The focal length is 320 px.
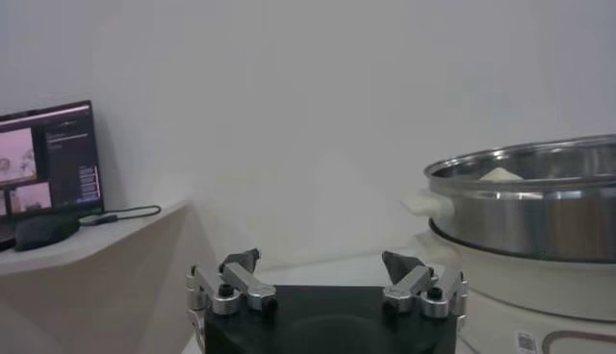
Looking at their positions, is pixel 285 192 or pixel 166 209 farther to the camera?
pixel 285 192

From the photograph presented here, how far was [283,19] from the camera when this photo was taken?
0.689 m

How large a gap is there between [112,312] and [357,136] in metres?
0.757

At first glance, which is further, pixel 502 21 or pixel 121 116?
pixel 121 116

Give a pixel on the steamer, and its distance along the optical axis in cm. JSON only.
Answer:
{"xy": [525, 208], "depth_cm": 28.5}

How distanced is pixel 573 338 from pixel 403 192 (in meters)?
0.446

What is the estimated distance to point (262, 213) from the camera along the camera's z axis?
0.741 meters

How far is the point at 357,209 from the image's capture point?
725 mm

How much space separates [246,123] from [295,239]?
28.9 cm

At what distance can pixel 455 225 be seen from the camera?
1.170 feet

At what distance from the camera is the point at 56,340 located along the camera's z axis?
2.711ft

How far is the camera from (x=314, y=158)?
0.718 m

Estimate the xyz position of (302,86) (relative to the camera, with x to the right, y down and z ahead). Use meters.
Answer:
(-0.015, -0.204, 0.702)

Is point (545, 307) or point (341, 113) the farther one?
point (341, 113)

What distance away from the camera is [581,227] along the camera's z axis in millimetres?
264

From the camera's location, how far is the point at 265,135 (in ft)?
2.362

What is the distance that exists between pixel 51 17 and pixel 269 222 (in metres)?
0.695

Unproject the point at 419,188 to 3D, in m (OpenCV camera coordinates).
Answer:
(0.246, 0.022, 0.710)
